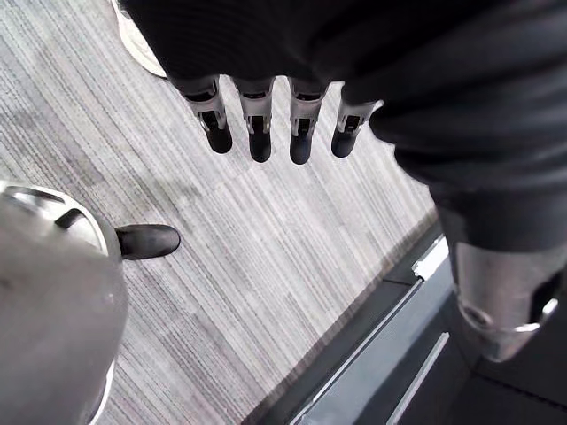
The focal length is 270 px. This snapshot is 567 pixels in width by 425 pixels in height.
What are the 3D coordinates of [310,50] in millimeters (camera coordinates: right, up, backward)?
(5, 41, -66)

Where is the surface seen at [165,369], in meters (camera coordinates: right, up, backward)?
(-0.248, -0.293, -0.529)

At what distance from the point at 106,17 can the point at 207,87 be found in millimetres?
644

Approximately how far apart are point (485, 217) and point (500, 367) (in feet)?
2.999

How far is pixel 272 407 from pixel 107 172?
0.607m

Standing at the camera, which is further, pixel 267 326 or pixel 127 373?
pixel 267 326

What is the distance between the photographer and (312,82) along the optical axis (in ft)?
0.378

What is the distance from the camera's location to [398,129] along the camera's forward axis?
65mm

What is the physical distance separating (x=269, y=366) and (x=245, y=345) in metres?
0.078

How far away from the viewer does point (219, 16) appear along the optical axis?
0.217ft

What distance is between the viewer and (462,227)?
0.239ft

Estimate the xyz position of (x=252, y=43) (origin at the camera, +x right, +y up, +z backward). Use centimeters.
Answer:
(-1.0, 4.8, -7.3)

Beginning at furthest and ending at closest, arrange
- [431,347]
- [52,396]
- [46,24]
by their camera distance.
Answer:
[431,347] → [46,24] → [52,396]

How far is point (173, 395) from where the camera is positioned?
529 millimetres

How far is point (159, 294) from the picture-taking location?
21.24 inches

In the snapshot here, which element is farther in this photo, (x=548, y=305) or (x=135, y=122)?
(x=135, y=122)

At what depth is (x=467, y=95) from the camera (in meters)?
0.051

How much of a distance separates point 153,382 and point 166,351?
0.059m

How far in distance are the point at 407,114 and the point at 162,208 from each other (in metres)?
0.573

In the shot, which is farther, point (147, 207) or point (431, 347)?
point (431, 347)

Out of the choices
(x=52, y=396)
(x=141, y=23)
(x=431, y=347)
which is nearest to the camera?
(x=141, y=23)

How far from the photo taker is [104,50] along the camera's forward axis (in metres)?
0.526

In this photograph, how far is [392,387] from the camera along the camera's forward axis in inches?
23.59
